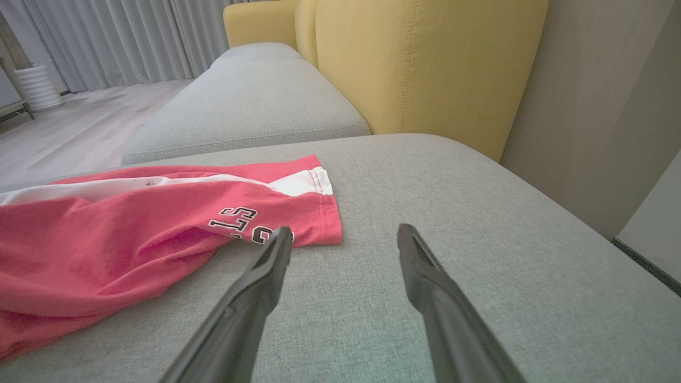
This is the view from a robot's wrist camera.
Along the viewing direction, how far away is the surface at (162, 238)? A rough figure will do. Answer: 188 mm or so.
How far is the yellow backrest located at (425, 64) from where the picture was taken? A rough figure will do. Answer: It's 479 mm away.
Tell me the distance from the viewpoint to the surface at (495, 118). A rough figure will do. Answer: About 572 mm.
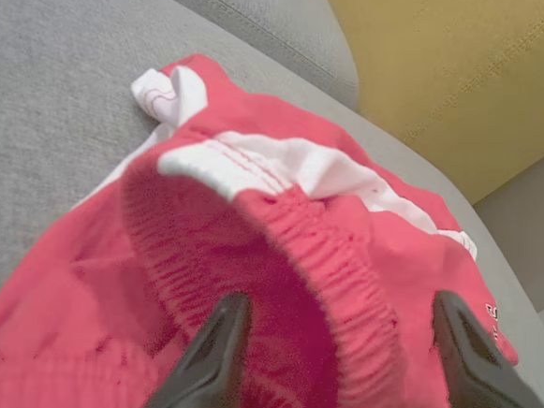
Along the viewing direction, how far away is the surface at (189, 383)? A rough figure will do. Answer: 79 mm or so.
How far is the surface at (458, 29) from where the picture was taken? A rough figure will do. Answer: It's 593 mm away.
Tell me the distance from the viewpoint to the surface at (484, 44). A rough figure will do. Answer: About 587 mm.
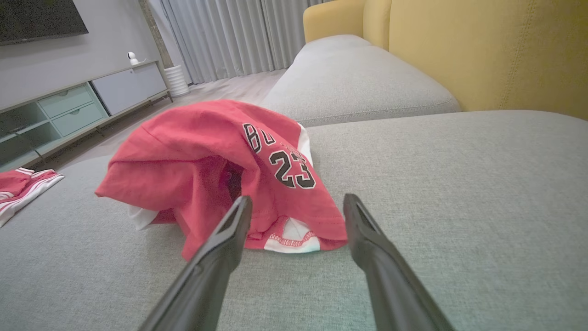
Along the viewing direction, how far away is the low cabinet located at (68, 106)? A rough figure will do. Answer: 1685 mm or so.
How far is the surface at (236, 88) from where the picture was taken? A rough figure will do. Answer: It's 2821 mm away.
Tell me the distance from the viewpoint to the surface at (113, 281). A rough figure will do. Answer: About 196 mm.
